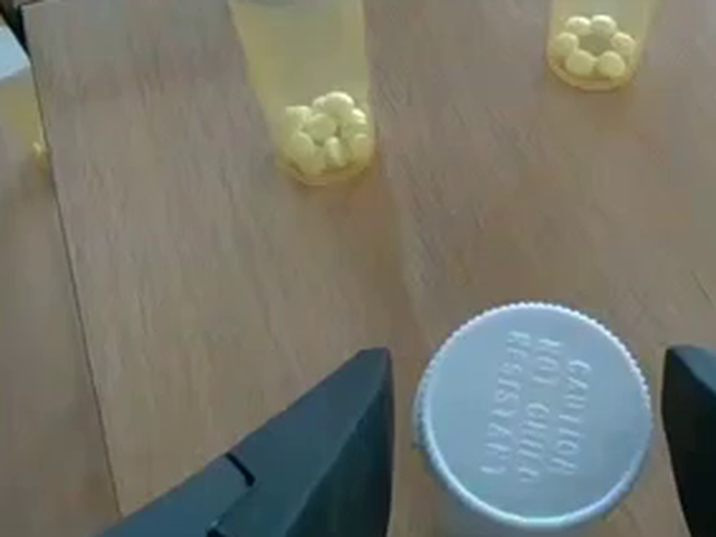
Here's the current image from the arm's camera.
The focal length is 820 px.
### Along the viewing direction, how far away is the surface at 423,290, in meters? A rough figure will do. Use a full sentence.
The distance from the camera to the surface at 423,290 is 0.16 meters.

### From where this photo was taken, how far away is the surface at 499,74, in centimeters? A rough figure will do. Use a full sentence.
The estimated depth of the surface at 499,74 from the camera is 19 centimeters.

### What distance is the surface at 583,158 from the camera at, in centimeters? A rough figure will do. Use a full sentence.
From where the picture was taken, the surface at 583,158 is about 17 centimeters away.

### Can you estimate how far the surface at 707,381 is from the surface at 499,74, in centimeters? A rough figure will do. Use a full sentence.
The real-world distance between the surface at 499,74 and the surface at 707,381 is approximately 12 centimeters.

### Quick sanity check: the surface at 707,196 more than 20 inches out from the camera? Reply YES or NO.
NO

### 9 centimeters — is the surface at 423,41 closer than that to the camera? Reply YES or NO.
NO

